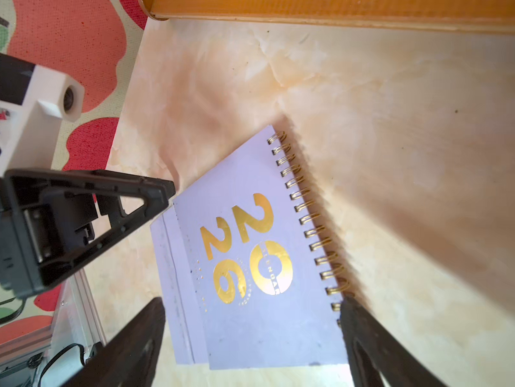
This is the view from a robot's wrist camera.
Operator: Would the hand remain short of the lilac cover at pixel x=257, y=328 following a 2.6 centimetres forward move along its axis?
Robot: Yes.
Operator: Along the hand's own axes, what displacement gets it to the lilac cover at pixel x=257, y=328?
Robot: 0.5 centimetres to the right; 7.6 centimetres down; 4.1 centimetres forward.
